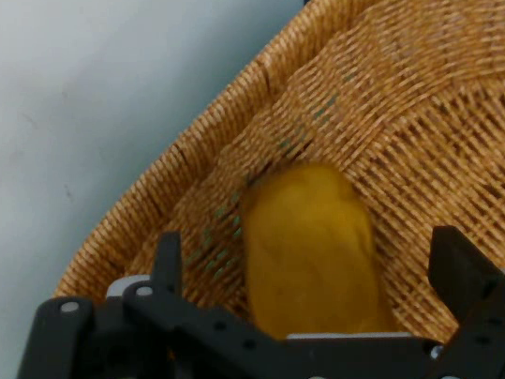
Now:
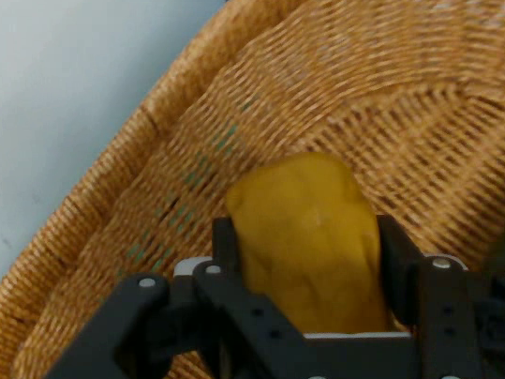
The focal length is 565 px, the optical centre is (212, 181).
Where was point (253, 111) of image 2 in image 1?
[356, 82]
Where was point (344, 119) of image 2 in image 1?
[450, 101]
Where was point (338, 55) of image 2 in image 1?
[450, 35]
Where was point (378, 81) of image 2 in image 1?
[489, 65]
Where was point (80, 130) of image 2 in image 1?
[154, 95]
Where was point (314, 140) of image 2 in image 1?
[416, 119]
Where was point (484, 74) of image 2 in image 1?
out of view
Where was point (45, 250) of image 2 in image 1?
[148, 194]
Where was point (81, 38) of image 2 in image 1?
[170, 1]
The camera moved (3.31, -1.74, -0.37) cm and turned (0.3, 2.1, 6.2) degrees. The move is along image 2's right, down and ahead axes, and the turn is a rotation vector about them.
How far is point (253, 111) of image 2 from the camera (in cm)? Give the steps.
In image 1: (356, 82)
Lens distortion: small
Without the rotation = (356, 82) rotated by (-0.3, -2.1, -6.2) degrees = (323, 72)
Parallax in x = 323 - 253 = 70 px
Pixels from centre = 323 - 212 = 111 px
Depth = (focal length × move right - pixels from centre × move ahead) / parallax = (565 × 3.31 - 111 × (-0.37)) / 70 = (1870.15 - (-41.07)) / 70 = 1911.22 / 70 = 27.3 cm
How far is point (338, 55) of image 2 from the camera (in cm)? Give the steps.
In image 1: (450, 35)
Lens distortion: small
Without the rotation = (450, 35) rotated by (-0.3, -2.1, -6.2) degrees = (409, 17)
Parallax in x = 409 - 338 = 71 px
Pixels from centre = 409 - 212 = 197 px
Depth = (focal length × move right - pixels from centre × move ahead) / parallax = (565 × 3.31 - 197 × (-0.37)) / 71 = (1870.15 - (-72.89)) / 71 = 1943.04 / 71 = 27.4 cm
